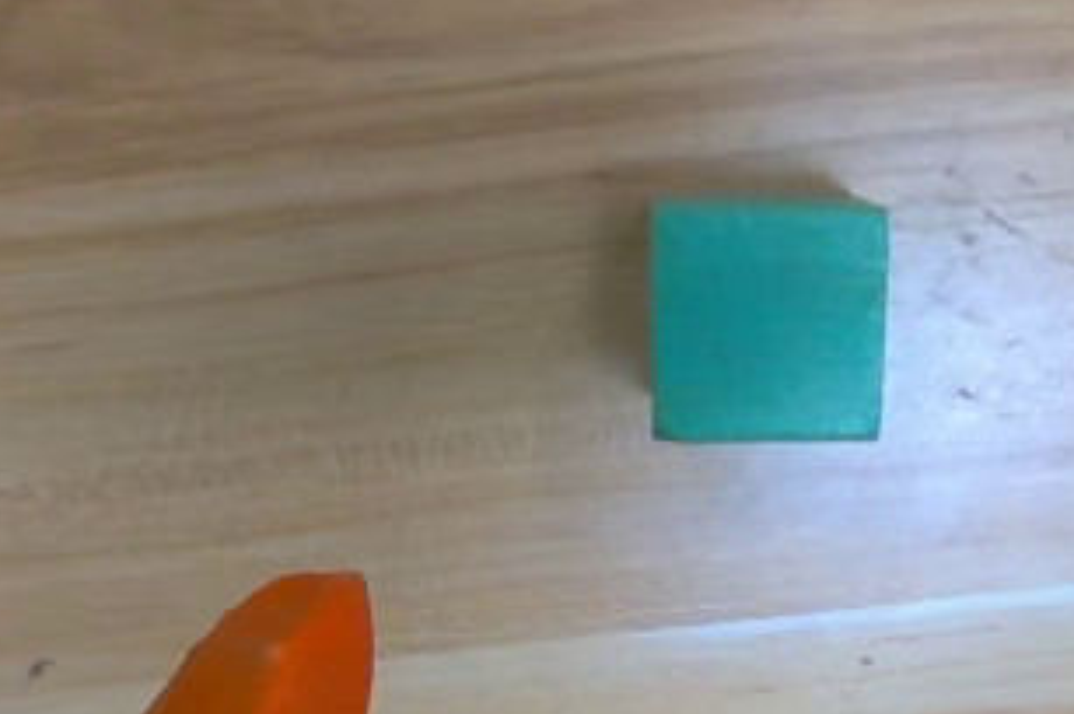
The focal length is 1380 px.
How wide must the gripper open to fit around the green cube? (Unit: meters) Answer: 0.039
